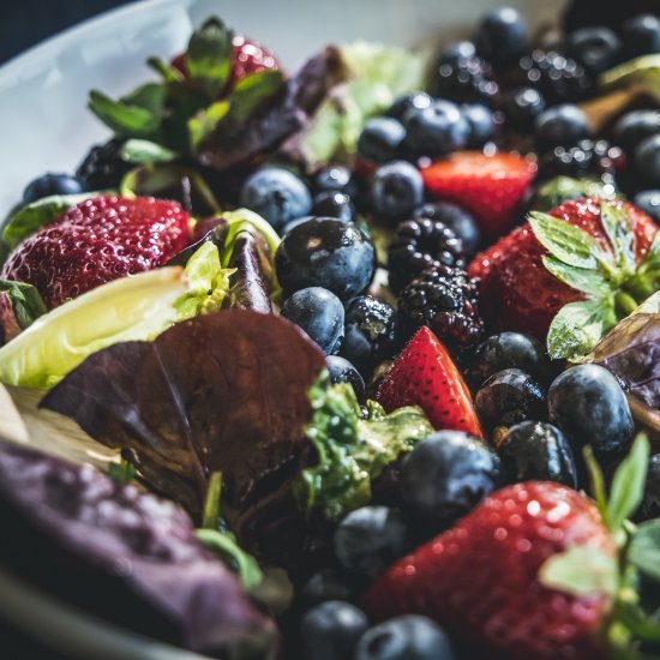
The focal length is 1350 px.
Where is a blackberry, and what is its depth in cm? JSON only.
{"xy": [443, 306], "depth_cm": 27.2}
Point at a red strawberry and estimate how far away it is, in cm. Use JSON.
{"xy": [430, 385], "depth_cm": 25.1}
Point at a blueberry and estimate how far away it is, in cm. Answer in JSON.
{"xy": [447, 479], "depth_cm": 22.2}
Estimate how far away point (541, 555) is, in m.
0.207
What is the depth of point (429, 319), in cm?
27.1
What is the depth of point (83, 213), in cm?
28.3
